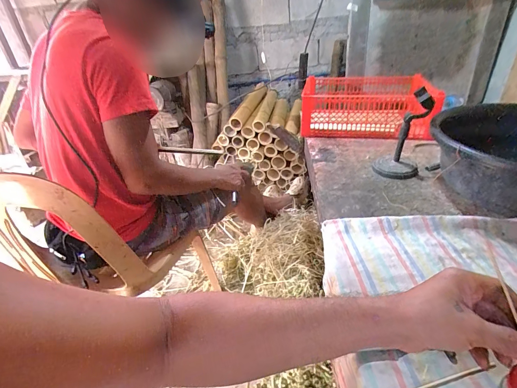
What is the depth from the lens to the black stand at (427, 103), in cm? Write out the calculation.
Edge pixels: (430, 94), (382, 176)
True size across the line of sight ≈ 24.0 cm
Apparent size = √((430 − 382)² + (176 − 94)²) = 95 px
Focal length ≈ 300 px
Distance from the camera = focal length × true size / apparent size = 300 × 24.0 / 95 = 75.8 cm
